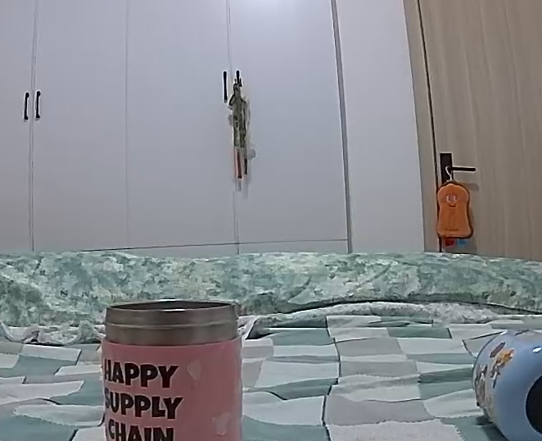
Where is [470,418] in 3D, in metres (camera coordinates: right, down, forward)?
(0.171, 0.163, 0.482)

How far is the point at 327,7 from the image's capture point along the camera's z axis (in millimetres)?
2561

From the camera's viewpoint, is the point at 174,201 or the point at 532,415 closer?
the point at 532,415

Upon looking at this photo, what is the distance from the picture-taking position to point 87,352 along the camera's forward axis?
0.952 meters

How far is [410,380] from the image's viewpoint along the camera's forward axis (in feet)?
2.245

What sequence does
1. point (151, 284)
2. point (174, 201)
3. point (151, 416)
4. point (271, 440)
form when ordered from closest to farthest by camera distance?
1. point (151, 416)
2. point (271, 440)
3. point (151, 284)
4. point (174, 201)

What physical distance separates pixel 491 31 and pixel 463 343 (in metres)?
2.027

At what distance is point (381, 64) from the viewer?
2.532 m

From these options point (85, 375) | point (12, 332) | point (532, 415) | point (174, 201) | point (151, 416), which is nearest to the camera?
point (151, 416)

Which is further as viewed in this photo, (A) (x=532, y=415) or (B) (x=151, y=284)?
(B) (x=151, y=284)

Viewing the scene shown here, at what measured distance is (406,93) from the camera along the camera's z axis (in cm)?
251.8

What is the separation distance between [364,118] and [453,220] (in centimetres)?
54.9

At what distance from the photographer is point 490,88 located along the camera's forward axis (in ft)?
8.271

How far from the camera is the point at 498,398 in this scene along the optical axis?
397 mm

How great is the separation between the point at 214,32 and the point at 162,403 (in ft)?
7.945

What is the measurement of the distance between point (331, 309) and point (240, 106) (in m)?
1.469

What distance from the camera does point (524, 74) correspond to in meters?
2.527

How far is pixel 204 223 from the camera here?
246.7 cm

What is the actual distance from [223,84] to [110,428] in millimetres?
2303

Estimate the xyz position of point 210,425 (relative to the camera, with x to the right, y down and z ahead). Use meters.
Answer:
(-0.033, 0.113, 0.327)

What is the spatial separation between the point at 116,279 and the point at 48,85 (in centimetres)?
152.7

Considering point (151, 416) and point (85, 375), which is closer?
point (151, 416)

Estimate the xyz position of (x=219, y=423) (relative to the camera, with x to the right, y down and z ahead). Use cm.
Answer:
(-2.9, 11.4, 33.3)
